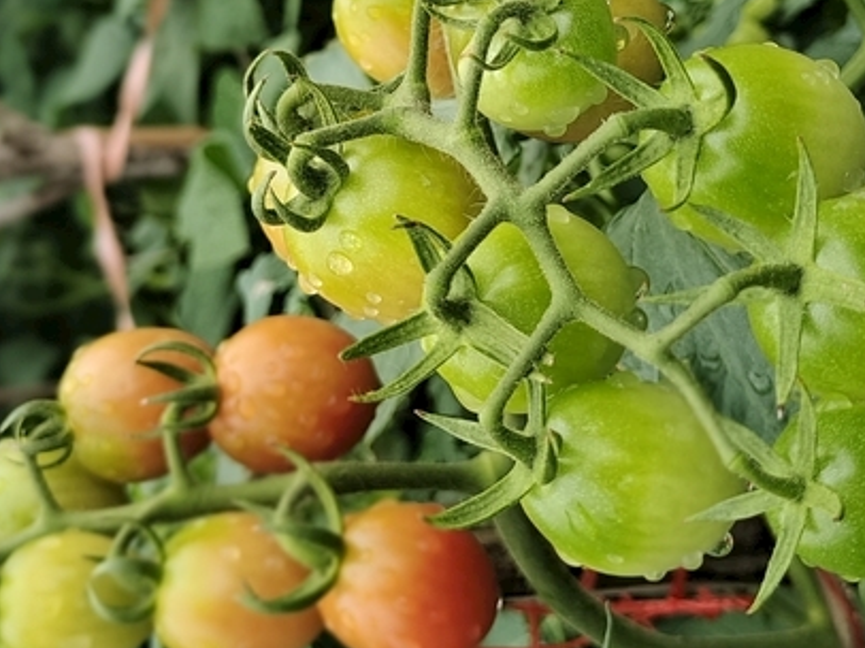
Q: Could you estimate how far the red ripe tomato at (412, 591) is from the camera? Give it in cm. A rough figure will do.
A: 28 centimeters
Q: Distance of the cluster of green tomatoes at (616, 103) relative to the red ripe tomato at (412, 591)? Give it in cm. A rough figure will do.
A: 8 centimeters
